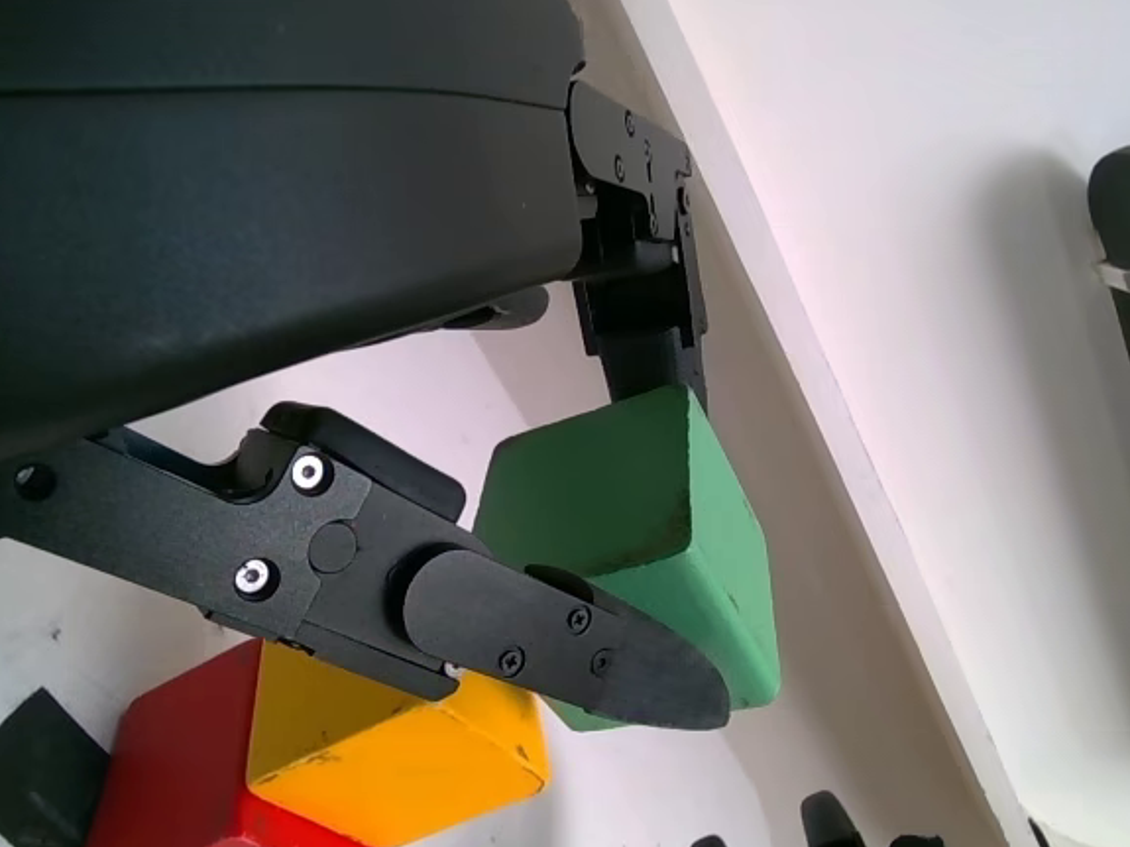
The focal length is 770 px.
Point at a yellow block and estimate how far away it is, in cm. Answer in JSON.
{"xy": [388, 767], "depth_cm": 15.2}
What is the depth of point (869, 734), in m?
0.796
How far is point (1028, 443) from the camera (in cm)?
82.3
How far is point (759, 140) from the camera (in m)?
0.709
